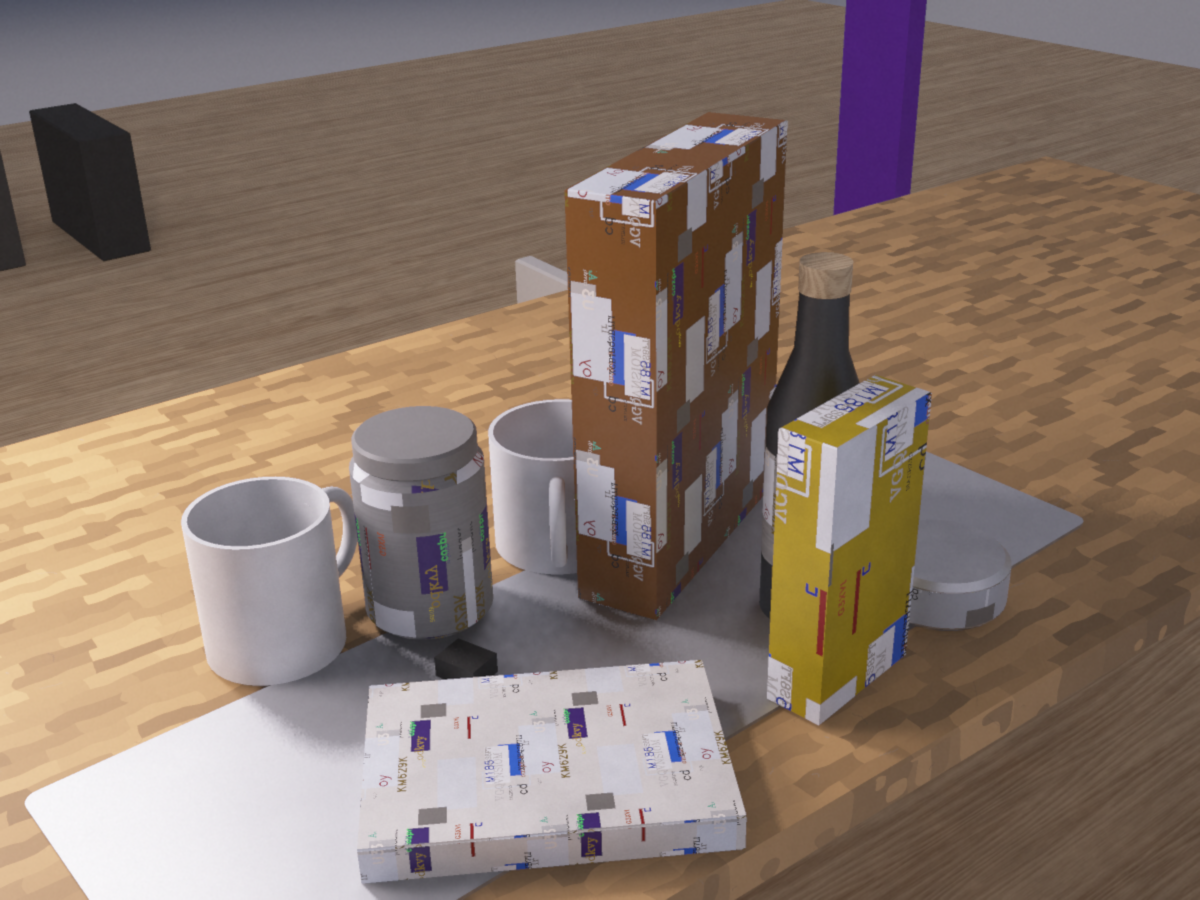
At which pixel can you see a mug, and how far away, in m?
(269,586), 0.782 m

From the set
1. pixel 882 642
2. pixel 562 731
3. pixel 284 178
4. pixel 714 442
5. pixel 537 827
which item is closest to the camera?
pixel 537 827

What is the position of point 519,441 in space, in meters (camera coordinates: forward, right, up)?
(0.955, -0.056, 0.006)

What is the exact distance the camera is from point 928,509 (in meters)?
0.980

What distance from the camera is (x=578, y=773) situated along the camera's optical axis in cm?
70.5

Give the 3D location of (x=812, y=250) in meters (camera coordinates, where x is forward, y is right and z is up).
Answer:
(1.486, 0.231, 0.217)

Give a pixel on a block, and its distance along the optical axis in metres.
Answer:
(465, 661), 0.806 metres

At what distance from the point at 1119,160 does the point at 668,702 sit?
12.343 ft

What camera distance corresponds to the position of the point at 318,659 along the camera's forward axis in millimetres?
821

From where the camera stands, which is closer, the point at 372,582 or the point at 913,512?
the point at 913,512

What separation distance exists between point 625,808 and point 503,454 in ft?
0.926

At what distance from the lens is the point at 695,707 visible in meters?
0.751

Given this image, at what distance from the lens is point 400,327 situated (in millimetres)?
3008

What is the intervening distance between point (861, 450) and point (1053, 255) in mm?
852

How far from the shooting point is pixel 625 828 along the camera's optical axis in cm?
67.0

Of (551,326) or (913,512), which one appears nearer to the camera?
(913,512)

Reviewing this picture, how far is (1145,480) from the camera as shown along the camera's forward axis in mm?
1016

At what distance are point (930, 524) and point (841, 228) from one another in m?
0.724

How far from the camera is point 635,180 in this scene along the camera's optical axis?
0.773 meters
